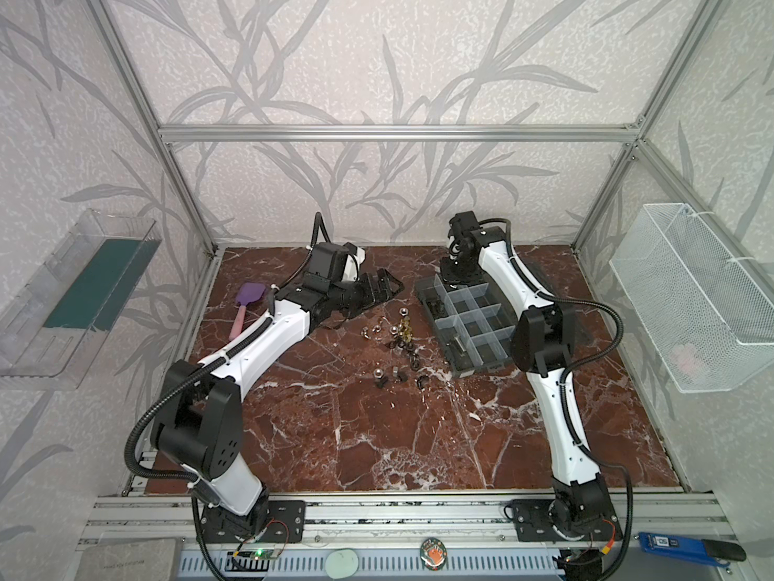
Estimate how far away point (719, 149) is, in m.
0.777
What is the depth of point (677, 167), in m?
0.881
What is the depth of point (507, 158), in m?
1.052
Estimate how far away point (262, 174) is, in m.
1.083
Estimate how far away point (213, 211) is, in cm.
117.3
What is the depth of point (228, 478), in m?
0.546
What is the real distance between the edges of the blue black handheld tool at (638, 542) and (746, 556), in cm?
16.5
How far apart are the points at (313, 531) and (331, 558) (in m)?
0.063
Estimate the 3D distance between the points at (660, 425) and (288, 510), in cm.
87.3
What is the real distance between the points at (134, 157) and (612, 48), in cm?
110.7
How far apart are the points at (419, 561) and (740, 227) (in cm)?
87.0
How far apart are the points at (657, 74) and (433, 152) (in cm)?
53.0
